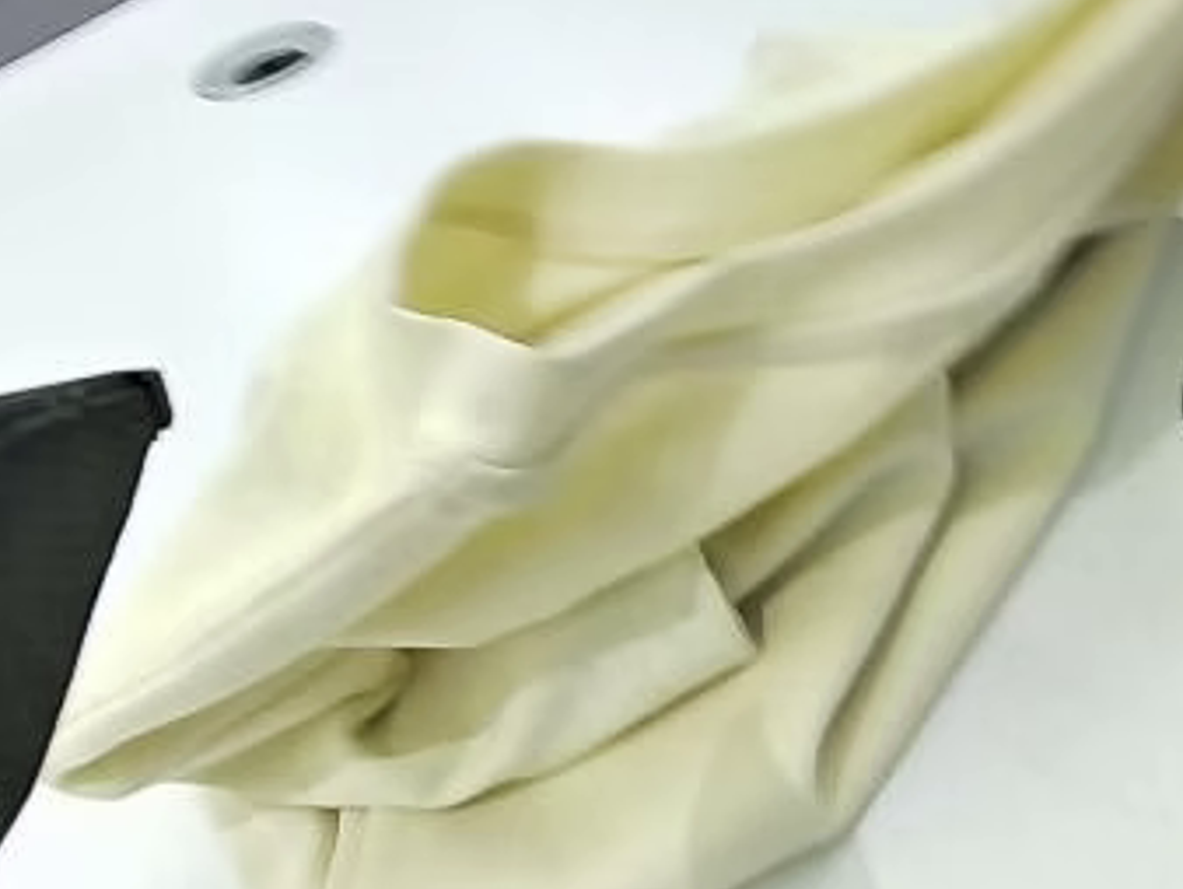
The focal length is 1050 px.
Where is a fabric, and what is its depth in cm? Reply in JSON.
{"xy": [603, 540], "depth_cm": 18.5}
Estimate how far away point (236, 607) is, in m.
0.17
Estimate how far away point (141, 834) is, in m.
0.20
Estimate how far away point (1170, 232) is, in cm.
26.0
